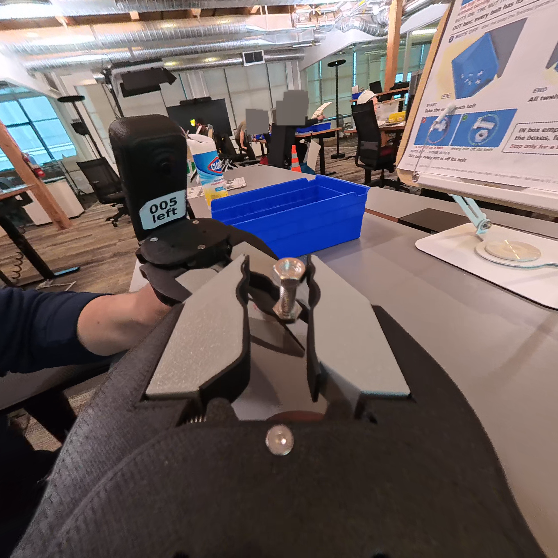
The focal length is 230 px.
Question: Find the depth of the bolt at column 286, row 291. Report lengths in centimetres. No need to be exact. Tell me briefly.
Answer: It's about 13 centimeters away.

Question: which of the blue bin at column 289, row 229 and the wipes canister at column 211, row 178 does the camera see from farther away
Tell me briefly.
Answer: I'd go with the wipes canister.

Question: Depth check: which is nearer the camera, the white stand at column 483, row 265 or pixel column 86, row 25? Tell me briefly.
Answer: The white stand at column 483, row 265 is closer.

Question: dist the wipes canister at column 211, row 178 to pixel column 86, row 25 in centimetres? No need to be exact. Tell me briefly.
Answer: I'd say 574 centimeters.

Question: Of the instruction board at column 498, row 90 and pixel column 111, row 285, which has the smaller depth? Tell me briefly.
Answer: Closer: the instruction board at column 498, row 90

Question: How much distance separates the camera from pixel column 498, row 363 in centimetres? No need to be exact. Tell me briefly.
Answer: Close to 23 centimeters.

